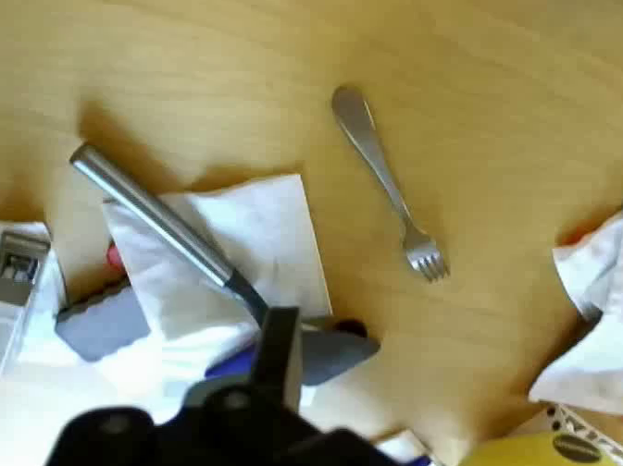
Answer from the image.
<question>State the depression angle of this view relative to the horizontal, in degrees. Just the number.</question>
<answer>54</answer>
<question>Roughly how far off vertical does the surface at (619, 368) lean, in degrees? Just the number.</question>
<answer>68</answer>
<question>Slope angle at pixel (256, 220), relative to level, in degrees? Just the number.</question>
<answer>5</answer>
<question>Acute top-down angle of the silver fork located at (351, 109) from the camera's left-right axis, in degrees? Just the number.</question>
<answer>63</answer>
